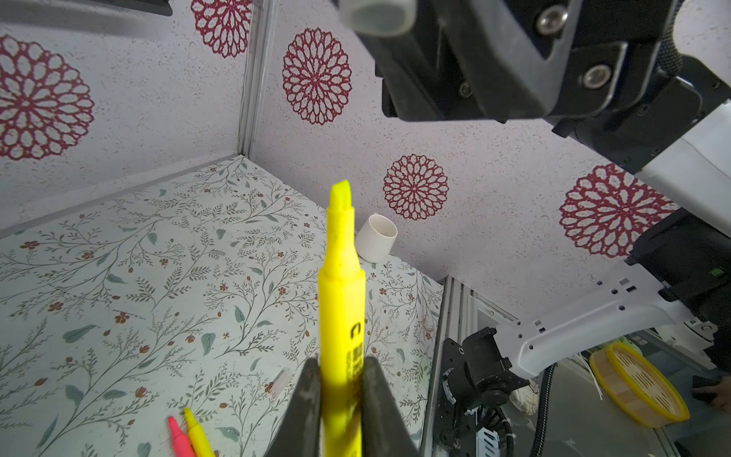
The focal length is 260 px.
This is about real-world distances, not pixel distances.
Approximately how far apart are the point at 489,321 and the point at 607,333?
36.9 cm

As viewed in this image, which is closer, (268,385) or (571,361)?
(268,385)

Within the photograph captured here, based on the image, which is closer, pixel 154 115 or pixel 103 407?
pixel 103 407

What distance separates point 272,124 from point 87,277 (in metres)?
0.562

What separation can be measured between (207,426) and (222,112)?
2.240 feet

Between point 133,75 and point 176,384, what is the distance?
0.519 metres

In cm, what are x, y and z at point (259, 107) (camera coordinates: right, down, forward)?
(-25.3, -33.2, 77.1)

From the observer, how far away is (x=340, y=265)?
0.243 feet

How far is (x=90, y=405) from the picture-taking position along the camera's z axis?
0.302m

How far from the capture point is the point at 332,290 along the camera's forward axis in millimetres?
74

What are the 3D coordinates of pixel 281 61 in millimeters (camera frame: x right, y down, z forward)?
(-168, -416, 690)

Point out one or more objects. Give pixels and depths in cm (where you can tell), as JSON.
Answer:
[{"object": "loose clear cap", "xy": [279, 382]}, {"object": "yellow pen", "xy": [342, 296], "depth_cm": 7.4}]

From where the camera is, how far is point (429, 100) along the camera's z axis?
9.0cm

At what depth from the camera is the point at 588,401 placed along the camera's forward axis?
23.18 inches

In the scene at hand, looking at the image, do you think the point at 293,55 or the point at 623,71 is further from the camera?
the point at 293,55

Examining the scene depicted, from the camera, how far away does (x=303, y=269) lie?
56.8 centimetres

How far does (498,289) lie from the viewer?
0.701m

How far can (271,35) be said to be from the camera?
2.185 feet
